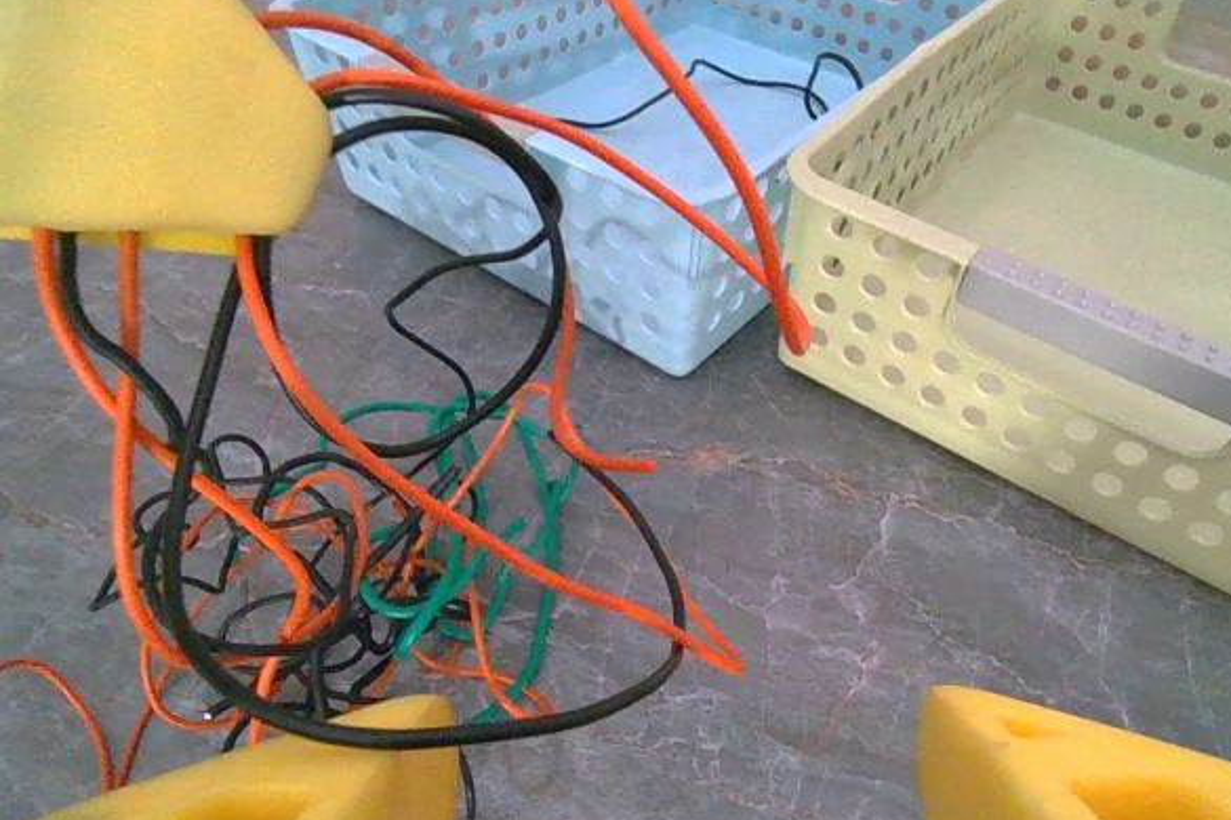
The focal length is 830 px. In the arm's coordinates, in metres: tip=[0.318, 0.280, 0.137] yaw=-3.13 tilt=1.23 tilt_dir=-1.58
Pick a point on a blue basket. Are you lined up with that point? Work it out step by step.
Blue basket: pixel (501, 9)
Going straight down, the gripper lands: below the image
Offset right in the image ≈ -0.084 m
Offset up in the image ≈ 0.378 m
Image right, in the arm's axes = (cos(yaw), sin(yaw)) = (cos(-3.13), sin(-3.13)) = (-1.000, -0.012)
Image up, in the arm's axes = (-sin(yaw), cos(yaw)) = (0.012, -1.000)
Move = offset right × image right + offset up × image up = -0.084 × (-1.000, -0.012) + 0.378 × (0.012, -1.000) = (0.089, -0.377) m
Goal = tip + move = (0.318, 0.280) + (0.089, -0.377) = (0.407, -0.097) m
Distance to move = √(0.089² + (-0.377)²) = 0.387 m
Lined up (within 0.02 m)? 0.387 ≥ 0.02, so no
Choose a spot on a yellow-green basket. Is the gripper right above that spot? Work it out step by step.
Yellow-green basket: pixel (1067, 236)
Going straight down, the gripper lands: below the image
Offset right in the image ≈ 0.184 m
Offset up in the image ≈ 0.283 m
Image right, in the arm's axes = (cos(yaw), sin(yaw)) = (cos(-3.13), sin(-3.13)) = (-1.000, -0.012)
Image up, in the arm's axes = (-sin(yaw), cos(yaw)) = (0.012, -1.000)
Move = offset right × image right + offset up × image up = 0.184 × (-1.000, -0.012) + 0.283 × (0.012, -1.000) = (-0.181, -0.285) m
Goal = tip + move = (0.318, 0.280) + (-0.181, -0.285) = (0.137, -0.005) m
Distance to move = √((-0.181)² + (-0.285)²) = 0.338 m
Lined up (within 0.02 m)? 0.338 ≥ 0.02, so no
